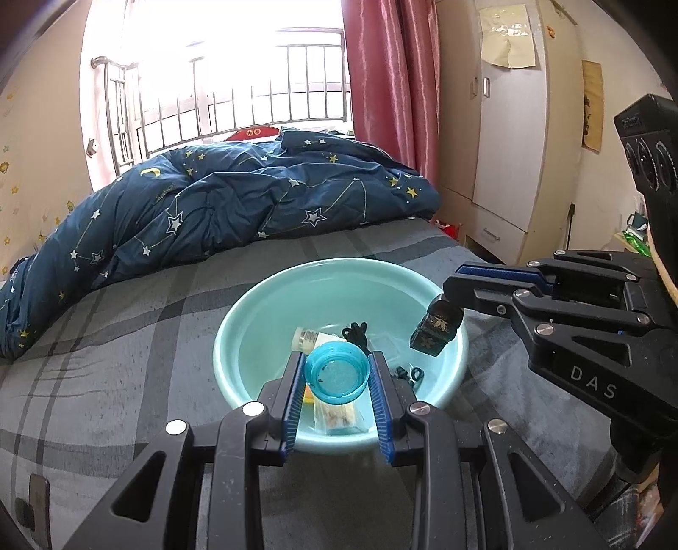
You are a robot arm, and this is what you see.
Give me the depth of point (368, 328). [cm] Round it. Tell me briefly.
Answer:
Point (368, 328) sits 38 centimetres from the camera.
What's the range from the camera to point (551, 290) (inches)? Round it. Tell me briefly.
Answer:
In this image, the depth of point (551, 290) is roughly 4 inches.
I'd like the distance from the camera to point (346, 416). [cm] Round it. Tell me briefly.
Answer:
Relative to the camera, point (346, 416) sits at a depth of 26 centimetres.
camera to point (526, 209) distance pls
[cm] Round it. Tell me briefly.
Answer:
Along the camera's viewing axis, point (526, 209) is 81 centimetres out.
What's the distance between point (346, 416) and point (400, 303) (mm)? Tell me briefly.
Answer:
Taking depth into account, point (346, 416) and point (400, 303) are 167 millimetres apart.
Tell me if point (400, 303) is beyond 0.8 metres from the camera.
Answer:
no
